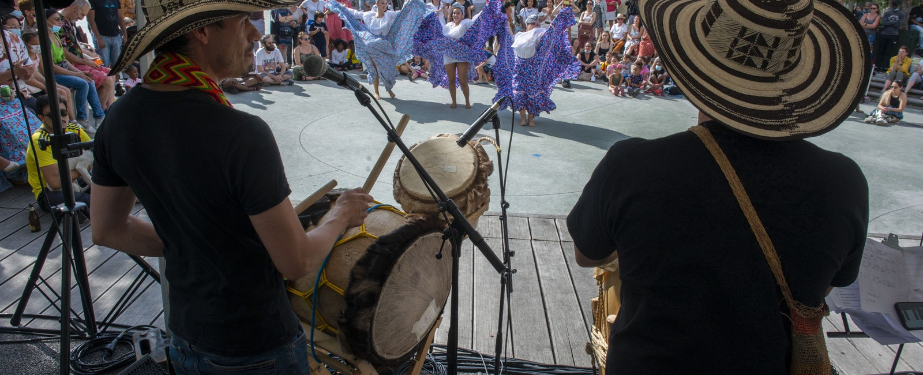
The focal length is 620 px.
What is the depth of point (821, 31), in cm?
124.7
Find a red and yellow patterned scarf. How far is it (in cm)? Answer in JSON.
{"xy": [184, 76], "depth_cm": 112.2}
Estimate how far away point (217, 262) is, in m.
1.198
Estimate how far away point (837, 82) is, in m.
1.152
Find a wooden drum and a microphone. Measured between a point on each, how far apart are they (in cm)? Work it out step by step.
Wooden drum: pixel (378, 284), depth ≈ 148.3 cm
Microphone: pixel (330, 74), depth ≈ 146.0 cm
Offset across the image ≈ 51.2 cm
Depth offset = 148.3 - 146.0 = 2.3 cm
Total distance = sqrt(offset across the image^2 + depth offset^2) = sqrt(51.2^2 + 2.3^2) = 51.3 cm
